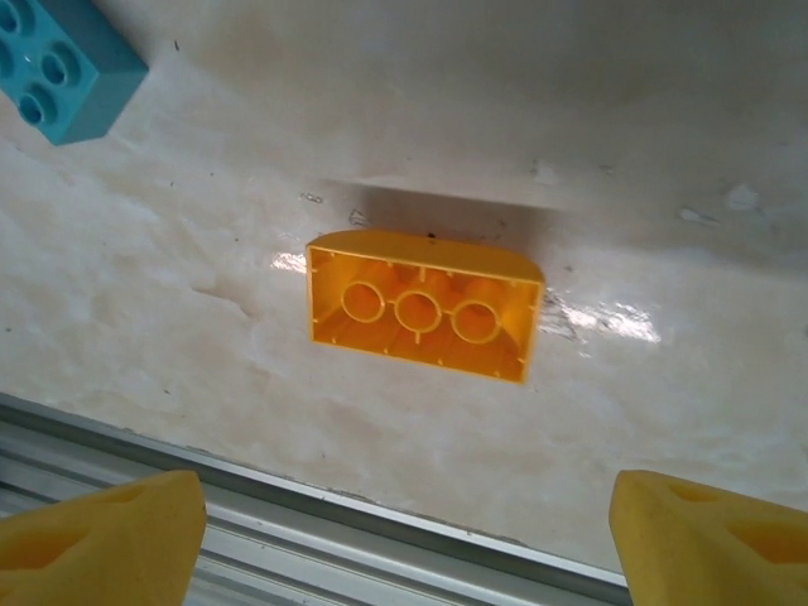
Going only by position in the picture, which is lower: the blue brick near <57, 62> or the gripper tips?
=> The gripper tips are lower in the picture.
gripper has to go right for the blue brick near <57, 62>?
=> no
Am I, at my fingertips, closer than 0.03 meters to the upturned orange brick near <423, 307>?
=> no
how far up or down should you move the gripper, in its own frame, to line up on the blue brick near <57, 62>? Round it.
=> 0.07 meters up in the tool frame.
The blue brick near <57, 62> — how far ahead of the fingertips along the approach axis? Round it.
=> 0.08 meters along the approach axis.
